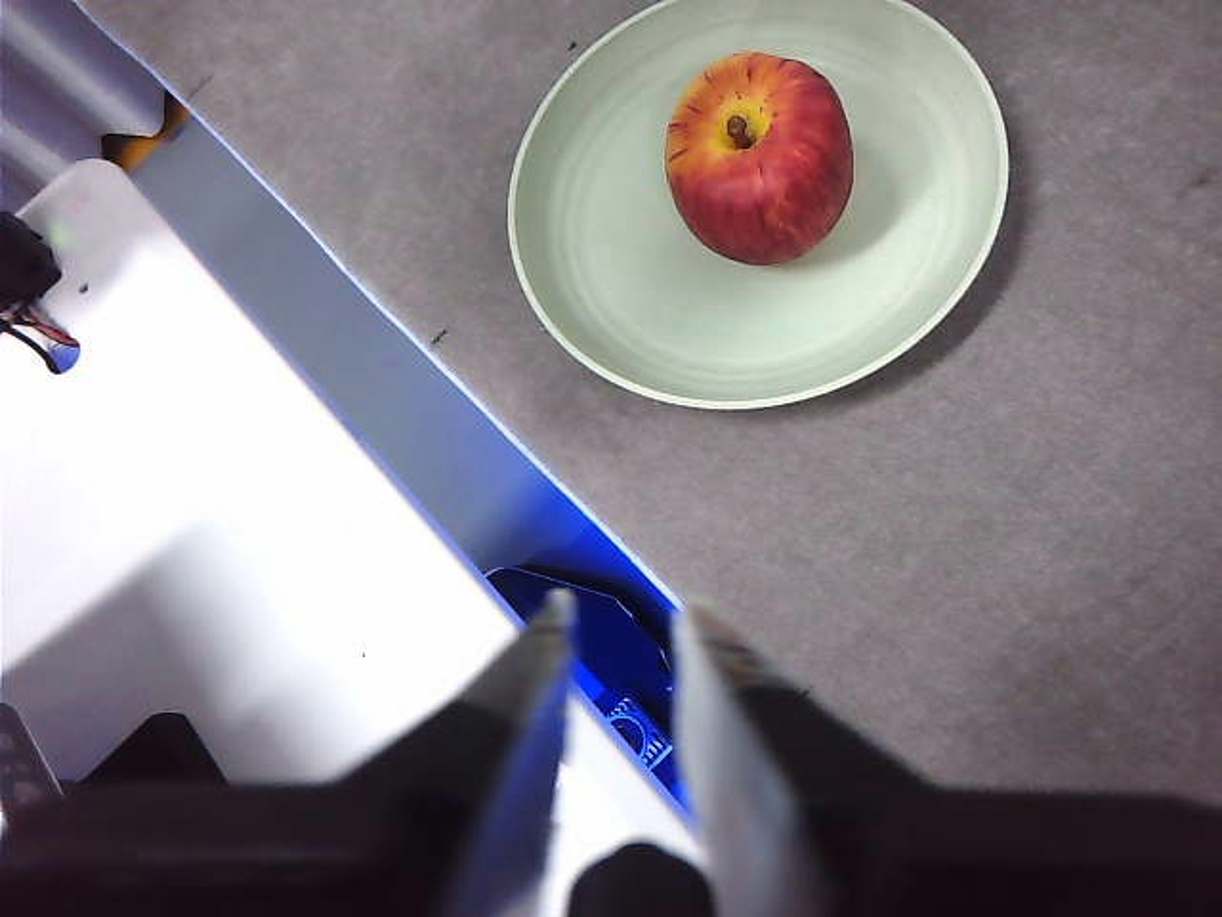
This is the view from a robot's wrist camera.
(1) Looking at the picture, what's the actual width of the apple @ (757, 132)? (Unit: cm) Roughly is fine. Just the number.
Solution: 7
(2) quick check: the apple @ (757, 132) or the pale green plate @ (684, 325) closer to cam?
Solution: apple
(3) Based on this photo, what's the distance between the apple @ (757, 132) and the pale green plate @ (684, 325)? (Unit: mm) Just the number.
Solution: 83
